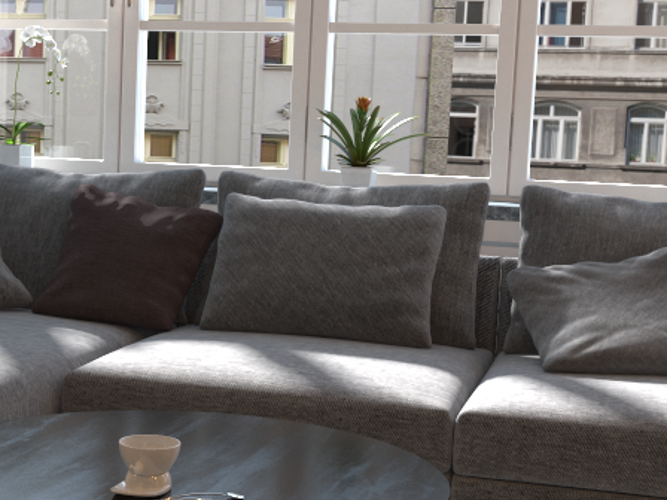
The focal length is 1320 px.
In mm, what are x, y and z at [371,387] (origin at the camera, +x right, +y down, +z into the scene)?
(87, 322, 3087)

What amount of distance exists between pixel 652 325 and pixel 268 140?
5891cm

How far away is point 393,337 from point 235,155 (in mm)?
59153

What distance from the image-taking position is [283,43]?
202 feet

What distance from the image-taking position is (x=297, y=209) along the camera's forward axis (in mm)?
3821

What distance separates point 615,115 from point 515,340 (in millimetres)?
55379

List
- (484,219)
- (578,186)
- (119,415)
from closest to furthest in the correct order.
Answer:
(119,415) < (484,219) < (578,186)

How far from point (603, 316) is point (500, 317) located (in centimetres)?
51

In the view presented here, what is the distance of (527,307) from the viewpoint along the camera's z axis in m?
3.58

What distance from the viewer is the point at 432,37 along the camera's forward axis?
195ft

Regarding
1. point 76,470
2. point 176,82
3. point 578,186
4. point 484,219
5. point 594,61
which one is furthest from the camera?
point 176,82

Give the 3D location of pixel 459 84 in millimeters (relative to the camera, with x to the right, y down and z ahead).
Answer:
(5576, -7423, 60099)

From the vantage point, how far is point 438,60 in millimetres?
59328

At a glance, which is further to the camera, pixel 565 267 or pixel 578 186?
pixel 578 186

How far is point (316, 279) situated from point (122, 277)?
0.57 metres

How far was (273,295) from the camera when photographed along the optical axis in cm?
370

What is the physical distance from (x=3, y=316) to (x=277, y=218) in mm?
846

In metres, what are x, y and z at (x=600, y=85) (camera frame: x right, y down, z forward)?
(11.32, -6.99, 57.80)

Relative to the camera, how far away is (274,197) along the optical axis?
156 inches

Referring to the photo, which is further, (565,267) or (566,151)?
(566,151)

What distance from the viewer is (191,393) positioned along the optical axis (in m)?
3.10

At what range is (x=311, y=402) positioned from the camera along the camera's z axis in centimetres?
304

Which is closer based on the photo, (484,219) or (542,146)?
(484,219)
